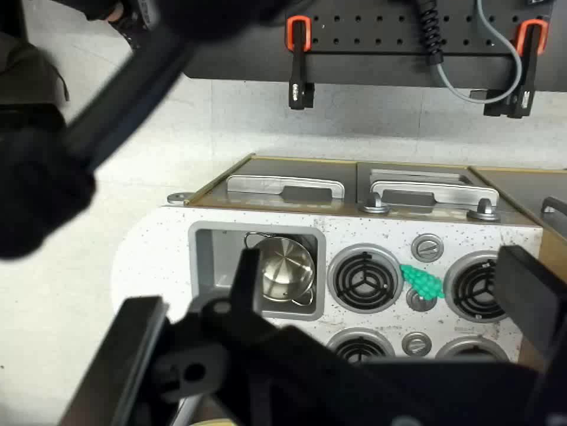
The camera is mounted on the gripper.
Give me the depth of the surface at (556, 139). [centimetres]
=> ~116.3 centimetres.
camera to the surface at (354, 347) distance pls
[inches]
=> ~31.9 inches.
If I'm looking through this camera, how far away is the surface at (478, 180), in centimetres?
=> ~103.2 centimetres.
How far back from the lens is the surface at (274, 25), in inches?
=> ~21.9 inches.
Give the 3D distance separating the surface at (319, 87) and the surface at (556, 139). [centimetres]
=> ~67.2 centimetres.
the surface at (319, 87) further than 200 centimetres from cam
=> No.
